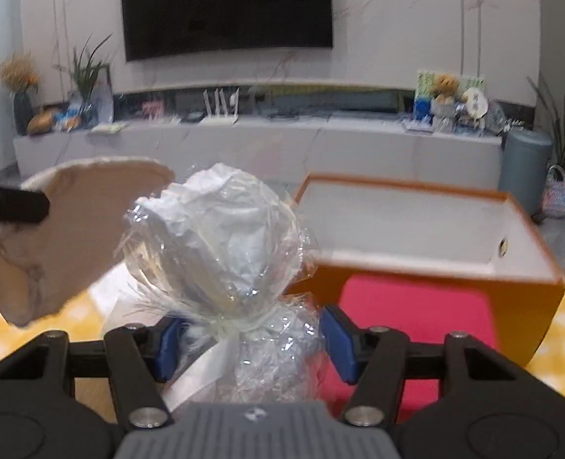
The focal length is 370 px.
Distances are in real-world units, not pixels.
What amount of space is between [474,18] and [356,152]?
987 millimetres

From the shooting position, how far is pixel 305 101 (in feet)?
6.357

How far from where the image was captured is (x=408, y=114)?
1.857 metres

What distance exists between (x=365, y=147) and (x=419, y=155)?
0.874ft

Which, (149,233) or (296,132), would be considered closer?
(149,233)

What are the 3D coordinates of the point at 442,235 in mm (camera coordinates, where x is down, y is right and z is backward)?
(9, 227, -491)

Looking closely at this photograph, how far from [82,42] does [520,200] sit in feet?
8.890

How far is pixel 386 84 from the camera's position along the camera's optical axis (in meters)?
1.789

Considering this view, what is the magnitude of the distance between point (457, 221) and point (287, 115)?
1585mm

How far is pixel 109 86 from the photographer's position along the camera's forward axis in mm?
2100

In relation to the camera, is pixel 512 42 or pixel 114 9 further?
pixel 114 9

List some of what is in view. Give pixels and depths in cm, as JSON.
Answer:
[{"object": "pink box", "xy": [411, 320], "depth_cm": 23.5}]

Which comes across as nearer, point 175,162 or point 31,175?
point 175,162

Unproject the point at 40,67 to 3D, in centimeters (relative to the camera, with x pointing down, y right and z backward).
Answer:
(-121.0, -178.3, -212.6)

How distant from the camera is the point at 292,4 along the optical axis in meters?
1.596

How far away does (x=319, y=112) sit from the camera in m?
1.952

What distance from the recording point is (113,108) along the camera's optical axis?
2.160 m

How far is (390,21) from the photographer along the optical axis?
1.616m
